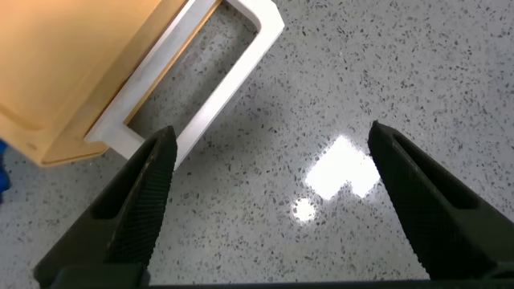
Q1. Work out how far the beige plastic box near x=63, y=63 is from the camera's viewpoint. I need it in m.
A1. 0.142 m.

